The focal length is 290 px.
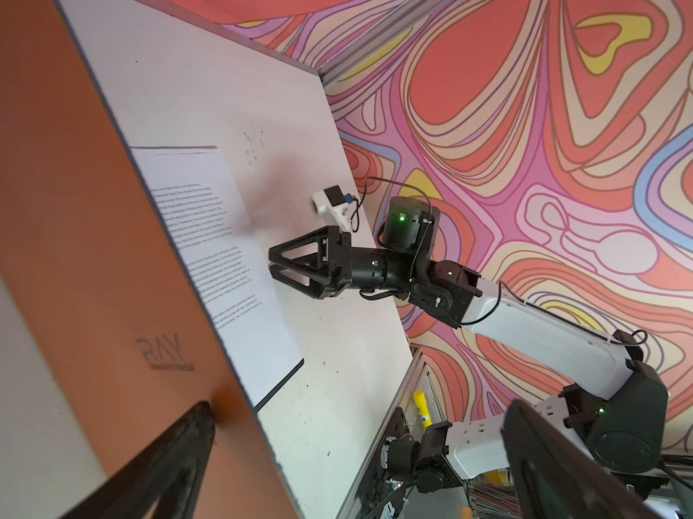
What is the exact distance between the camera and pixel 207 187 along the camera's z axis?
1.253ft

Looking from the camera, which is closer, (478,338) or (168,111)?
(168,111)

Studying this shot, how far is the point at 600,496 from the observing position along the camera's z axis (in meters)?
0.06

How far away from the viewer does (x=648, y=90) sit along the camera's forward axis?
18.73 inches

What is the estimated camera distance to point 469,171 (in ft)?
2.12

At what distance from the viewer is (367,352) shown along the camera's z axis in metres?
0.60

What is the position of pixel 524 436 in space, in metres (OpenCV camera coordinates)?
(0.049, 0.045, 0.079)

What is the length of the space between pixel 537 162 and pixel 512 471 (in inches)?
25.56

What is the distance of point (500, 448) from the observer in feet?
1.42

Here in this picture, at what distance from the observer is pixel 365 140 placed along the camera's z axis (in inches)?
29.65

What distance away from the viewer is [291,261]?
0.36 metres

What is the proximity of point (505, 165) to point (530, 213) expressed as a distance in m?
0.11

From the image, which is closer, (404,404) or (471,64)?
(471,64)

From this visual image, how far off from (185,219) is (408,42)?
1.996ft

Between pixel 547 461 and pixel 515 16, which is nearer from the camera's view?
pixel 547 461

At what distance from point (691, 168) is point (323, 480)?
0.77 metres

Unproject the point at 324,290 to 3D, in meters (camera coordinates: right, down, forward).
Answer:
(-0.028, 0.038, 0.384)
